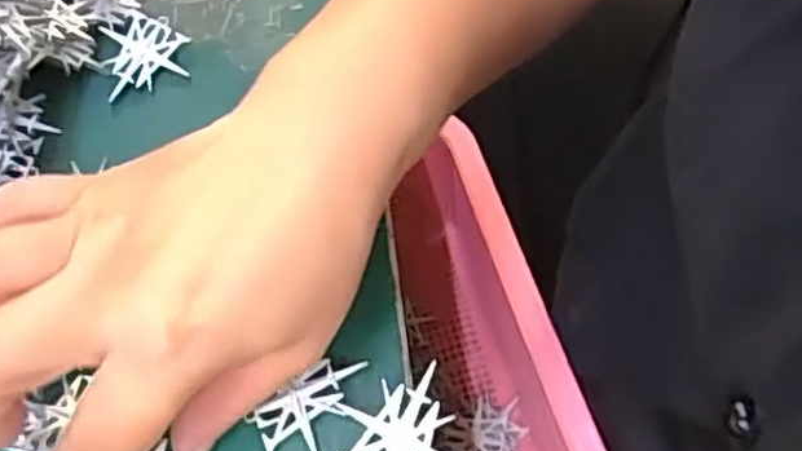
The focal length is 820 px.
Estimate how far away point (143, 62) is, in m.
0.334
